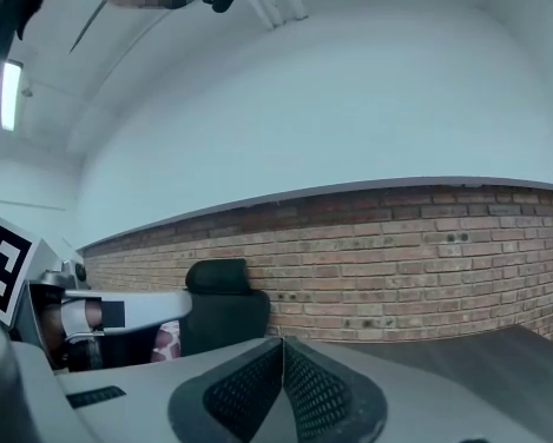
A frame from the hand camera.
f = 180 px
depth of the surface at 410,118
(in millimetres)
About 563 mm.
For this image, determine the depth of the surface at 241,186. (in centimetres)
About 79.1 cm.
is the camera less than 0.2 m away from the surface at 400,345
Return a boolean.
False
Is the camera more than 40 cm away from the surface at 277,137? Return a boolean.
True
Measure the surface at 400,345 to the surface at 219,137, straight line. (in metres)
About 1.278 m.
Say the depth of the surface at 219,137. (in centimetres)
About 90.3 cm.
